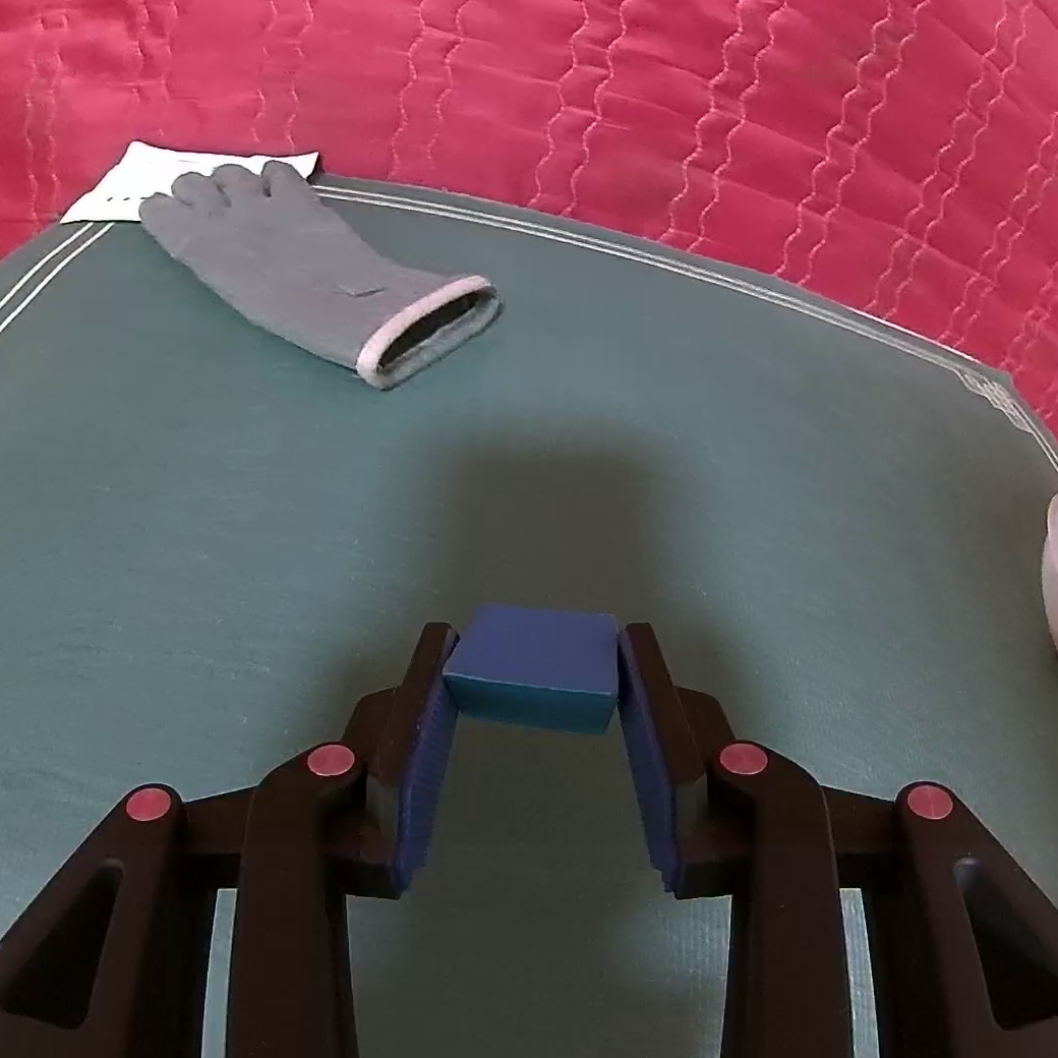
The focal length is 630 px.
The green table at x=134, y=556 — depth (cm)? The green table at x=134, y=556 sits about 15.5cm away.
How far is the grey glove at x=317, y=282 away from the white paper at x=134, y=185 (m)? It comes to 0.189m.
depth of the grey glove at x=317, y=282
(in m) It's 0.244m away.
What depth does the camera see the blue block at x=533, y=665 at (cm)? Close to 10.8cm.
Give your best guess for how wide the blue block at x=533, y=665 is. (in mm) Just about 31mm.
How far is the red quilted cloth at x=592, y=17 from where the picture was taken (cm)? The camera is 31.7cm from the red quilted cloth at x=592, y=17.
